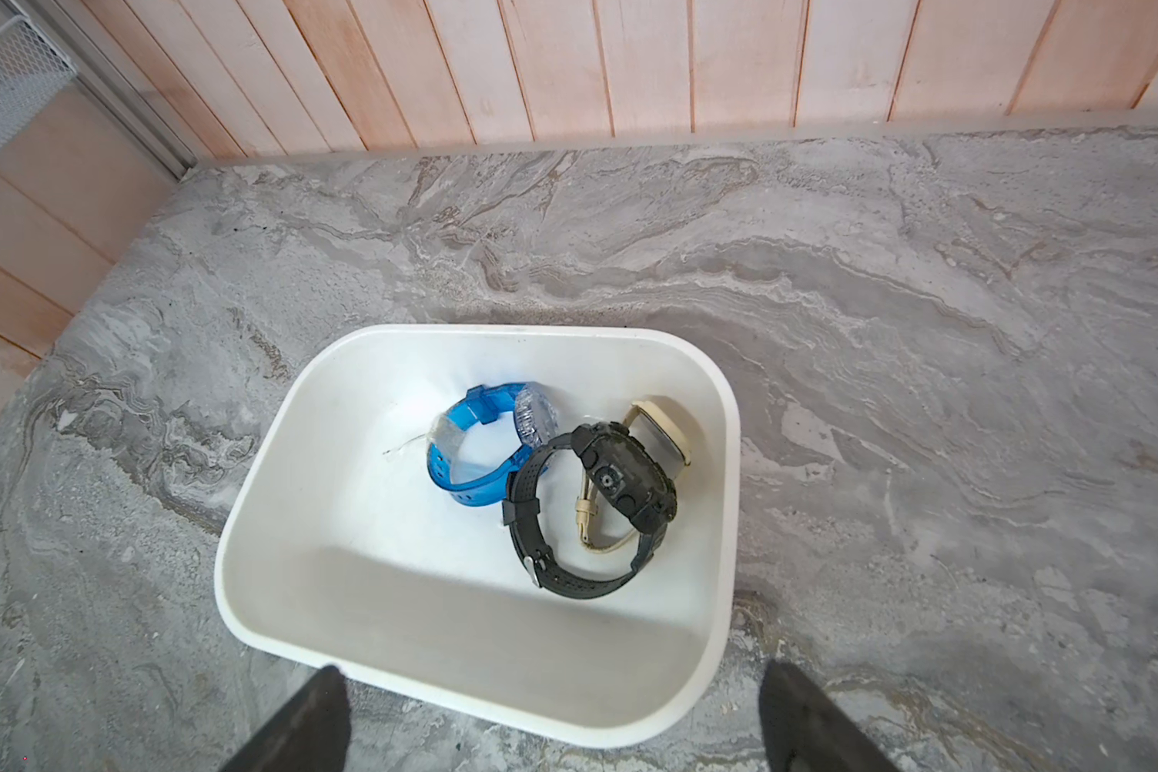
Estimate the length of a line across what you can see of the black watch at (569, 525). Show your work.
Real size ≈ 8.1 cm
Edge pixels: (523, 564), (650, 457)
Apparent size = sqrt((650 - 523)^2 + (564 - 457)^2) = 166 px
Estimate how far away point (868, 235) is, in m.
0.32
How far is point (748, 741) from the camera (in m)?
0.22
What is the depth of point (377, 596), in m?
0.29
